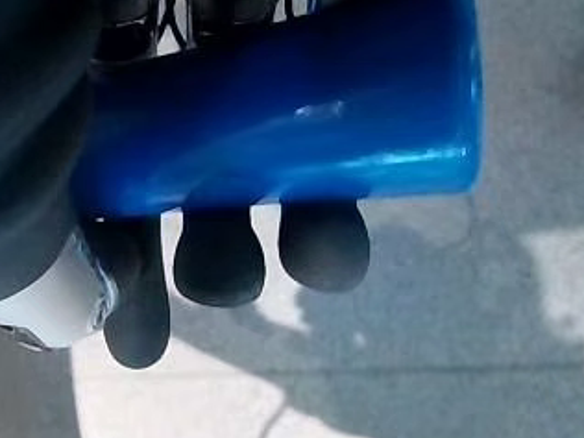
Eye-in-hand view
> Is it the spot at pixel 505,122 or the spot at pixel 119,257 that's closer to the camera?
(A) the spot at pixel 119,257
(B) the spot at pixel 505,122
(A)
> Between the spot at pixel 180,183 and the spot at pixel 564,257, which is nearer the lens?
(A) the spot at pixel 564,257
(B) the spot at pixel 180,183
(B)
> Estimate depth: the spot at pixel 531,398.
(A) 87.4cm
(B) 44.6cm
(B)
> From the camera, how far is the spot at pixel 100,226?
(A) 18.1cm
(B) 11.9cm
(B)
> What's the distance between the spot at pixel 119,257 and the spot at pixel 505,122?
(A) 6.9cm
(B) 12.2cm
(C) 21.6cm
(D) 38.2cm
(D)
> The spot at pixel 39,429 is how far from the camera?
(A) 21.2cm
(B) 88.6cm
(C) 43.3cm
(C)
